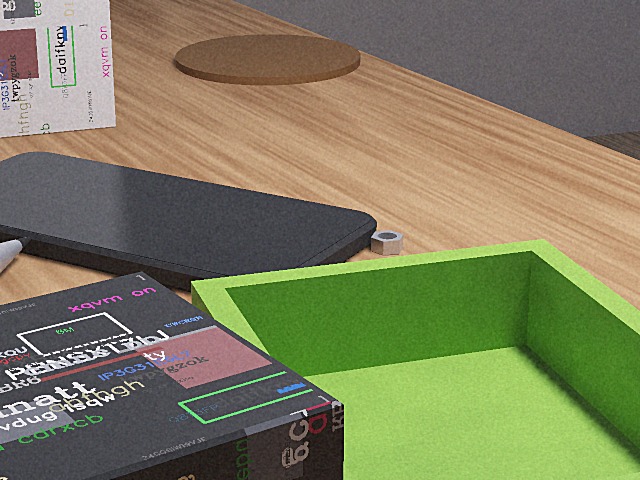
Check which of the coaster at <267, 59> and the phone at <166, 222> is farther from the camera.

The coaster.

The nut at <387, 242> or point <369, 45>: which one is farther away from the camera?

Point <369, 45>.

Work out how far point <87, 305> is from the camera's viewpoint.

9.8 inches.

